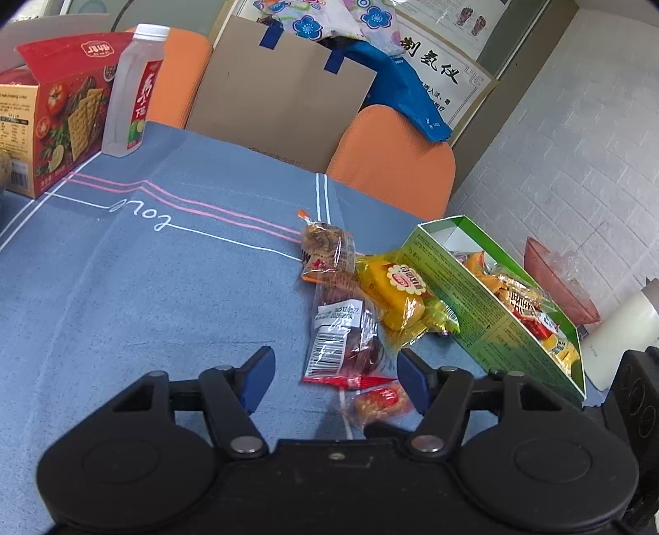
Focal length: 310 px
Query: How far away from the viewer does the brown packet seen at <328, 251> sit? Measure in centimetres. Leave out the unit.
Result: 25.7
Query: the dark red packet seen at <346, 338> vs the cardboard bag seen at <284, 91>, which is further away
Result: cardboard bag
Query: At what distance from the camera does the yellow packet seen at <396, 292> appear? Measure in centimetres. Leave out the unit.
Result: 25.9
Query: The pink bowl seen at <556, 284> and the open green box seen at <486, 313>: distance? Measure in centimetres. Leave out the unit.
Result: 31.9
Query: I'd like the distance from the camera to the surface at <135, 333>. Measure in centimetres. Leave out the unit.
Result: 15.4
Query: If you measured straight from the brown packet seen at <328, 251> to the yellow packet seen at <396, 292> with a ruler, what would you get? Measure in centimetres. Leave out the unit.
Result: 6.7
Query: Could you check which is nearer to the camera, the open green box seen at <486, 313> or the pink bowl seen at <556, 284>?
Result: open green box
